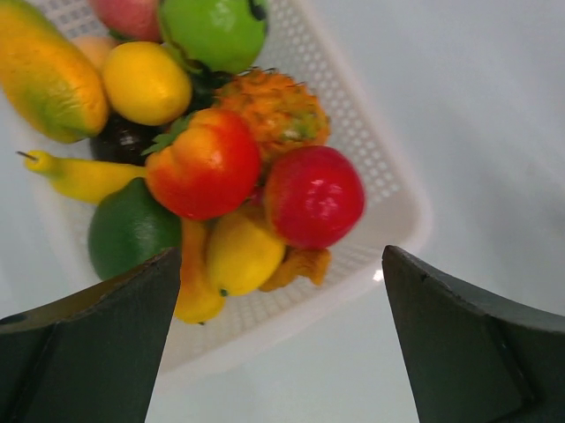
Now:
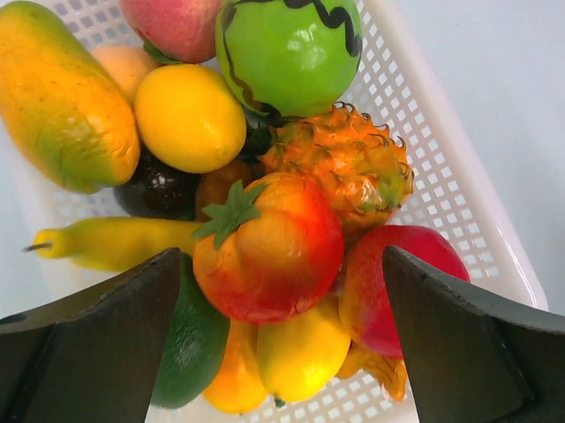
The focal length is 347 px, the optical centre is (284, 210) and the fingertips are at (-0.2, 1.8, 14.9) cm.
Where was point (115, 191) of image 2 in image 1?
[89, 145]
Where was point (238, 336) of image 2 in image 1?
[194, 255]
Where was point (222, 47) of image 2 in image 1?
[160, 19]
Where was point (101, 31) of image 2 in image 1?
[76, 27]
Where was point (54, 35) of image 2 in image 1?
[36, 20]
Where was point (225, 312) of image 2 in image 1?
[166, 204]
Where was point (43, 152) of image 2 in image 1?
[30, 104]
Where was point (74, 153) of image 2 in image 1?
[54, 104]
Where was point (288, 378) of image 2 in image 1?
[228, 272]
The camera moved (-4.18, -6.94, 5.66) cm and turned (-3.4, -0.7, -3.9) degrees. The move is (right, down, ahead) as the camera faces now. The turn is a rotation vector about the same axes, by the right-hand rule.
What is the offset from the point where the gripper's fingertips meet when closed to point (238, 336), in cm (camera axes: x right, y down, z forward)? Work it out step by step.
Same point in image 1: (194, 255)
Lens distortion: small
Without the rotation = (194, 255) rotated by (3.4, 0.7, 3.9) degrees = (197, 228)
Parallax in y = 228 − 336 = -108 px
Pixels from centre = 228 − 210 = 18 px
Depth = (focal length × move down − pixels from centre × move ahead) ÷ parallax = (347 × (-6.94) − 18 × 5.66) ÷ (-108) = (-2408.18 − 101.88) ÷ (-108) = -2510.06 ÷ (-108) = 23.2 cm
Right of the camera = (x − centre x) × depth ÷ focal length = (238 − 284) × 23.2 ÷ 347 = -3.1 cm
Down from the camera = (y − centre y) × depth ÷ focal length = (336 − 210) × 23.2 ÷ 347 = 8.4 cm
Offset = (right, down, depth) − fingertips = (-3.1, 8.4, 23.2) − (-0.2, 1.8, 14.9) = (-2.9, 6.6, 8.3) cm
Between the fingers? no
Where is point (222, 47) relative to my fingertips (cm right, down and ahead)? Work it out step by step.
Same point in image 1: (160, 19)
Lens distortion: small
Without the rotation = (160, 19) rotated by (3.4, 0.7, 3.9) degrees = (175, -16)
Parallax in y = -16 − 47 = -63 px
Pixels from centre = -16 − 210 = -226 px
Depth = (focal length × move down − pixels from centre × move ahead) ÷ parallax = (347 × (-6.94) − (-226) × 5.66) ÷ (-63) = (-2408.18 − (-1279.16)) ÷ (-63) = -1129.02 ÷ (-63) = 17.9 cm
Right of the camera = (x − centre x) × depth ÷ focal length = (222 − 284) × 17.9 ÷ 347 = -3.2 cm
Down from the camera = (y − centre y) × depth ÷ focal length = (47 − 210) × 17.9 ÷ 347 = -8.4 cm
Offset = (right, down, depth) − fingertips = (-3.2, -8.4, 17.9) − (-0.2, 1.8, 14.9) = (-3.0, -10.2, 3.0) cm
Between the fingers? no
